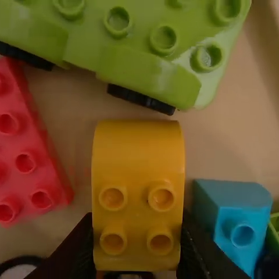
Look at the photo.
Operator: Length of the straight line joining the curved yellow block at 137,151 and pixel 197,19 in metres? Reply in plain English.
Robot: roughly 0.047 metres
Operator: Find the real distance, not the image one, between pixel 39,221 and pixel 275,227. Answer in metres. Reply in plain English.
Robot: It's about 0.107 metres.
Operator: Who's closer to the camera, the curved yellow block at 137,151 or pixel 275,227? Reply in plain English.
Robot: It's the curved yellow block at 137,151.
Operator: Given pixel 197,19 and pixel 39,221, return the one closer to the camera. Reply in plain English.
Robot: Going with pixel 197,19.
